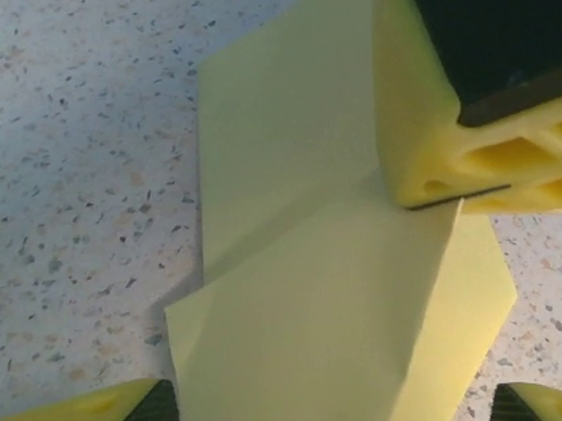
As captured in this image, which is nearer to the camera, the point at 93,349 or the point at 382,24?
the point at 382,24

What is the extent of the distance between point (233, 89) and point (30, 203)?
0.074 meters

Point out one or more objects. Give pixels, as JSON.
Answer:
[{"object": "folded paper", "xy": [313, 365]}]

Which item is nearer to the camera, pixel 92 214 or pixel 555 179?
pixel 555 179

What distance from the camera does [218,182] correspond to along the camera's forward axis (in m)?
0.165

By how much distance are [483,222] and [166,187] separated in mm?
102

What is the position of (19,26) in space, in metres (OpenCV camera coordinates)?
(-0.093, -0.066, 0.195)

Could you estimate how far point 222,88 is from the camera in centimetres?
18.6

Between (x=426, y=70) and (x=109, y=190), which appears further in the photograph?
(x=109, y=190)

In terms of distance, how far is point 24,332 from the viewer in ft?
0.450

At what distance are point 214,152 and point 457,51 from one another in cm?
11.9

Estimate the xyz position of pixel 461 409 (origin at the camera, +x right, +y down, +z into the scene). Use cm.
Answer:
(4.9, 5.4, 13.6)

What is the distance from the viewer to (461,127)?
6.2 cm

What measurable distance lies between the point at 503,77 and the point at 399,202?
0.041m

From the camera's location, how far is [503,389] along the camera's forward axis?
85 mm

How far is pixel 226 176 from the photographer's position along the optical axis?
166 mm

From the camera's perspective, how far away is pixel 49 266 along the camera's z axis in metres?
0.147

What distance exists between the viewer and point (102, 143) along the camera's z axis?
0.561 ft
